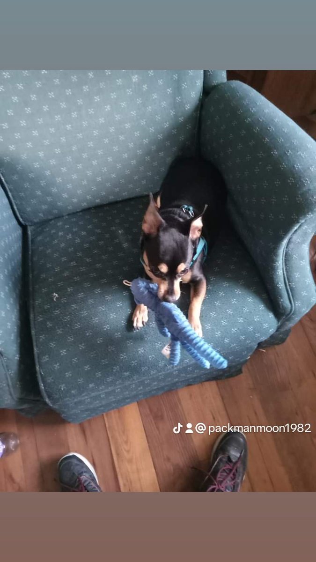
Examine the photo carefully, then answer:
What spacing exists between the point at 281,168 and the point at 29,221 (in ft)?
3.04

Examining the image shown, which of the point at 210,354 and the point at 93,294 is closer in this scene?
the point at 210,354

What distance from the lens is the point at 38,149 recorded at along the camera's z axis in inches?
55.7

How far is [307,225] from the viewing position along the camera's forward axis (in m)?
1.23

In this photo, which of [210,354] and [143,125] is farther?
[143,125]

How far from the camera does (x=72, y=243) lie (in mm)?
1513

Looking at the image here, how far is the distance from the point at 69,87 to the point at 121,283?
0.65 m

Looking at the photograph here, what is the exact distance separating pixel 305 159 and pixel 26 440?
139 centimetres

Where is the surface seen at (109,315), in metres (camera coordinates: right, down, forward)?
(-0.15, 0.11, 1.32)

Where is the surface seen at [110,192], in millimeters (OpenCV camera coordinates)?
(-179, -335, 1601)

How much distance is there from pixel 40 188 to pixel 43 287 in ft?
1.19

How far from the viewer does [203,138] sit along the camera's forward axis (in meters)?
1.59

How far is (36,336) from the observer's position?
1318 millimetres

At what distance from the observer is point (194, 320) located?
4.26 ft

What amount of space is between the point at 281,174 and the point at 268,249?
233mm

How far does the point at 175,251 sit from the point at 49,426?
0.88 m

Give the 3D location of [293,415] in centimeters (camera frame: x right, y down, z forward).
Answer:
(53, 53, 166)

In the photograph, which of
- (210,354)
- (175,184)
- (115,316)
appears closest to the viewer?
(210,354)

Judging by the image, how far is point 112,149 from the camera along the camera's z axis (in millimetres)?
1507

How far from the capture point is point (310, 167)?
1172 mm

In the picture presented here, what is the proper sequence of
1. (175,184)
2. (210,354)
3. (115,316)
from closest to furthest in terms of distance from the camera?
(210,354)
(115,316)
(175,184)

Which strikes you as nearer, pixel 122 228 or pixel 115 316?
pixel 115 316

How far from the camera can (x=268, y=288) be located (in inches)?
55.0
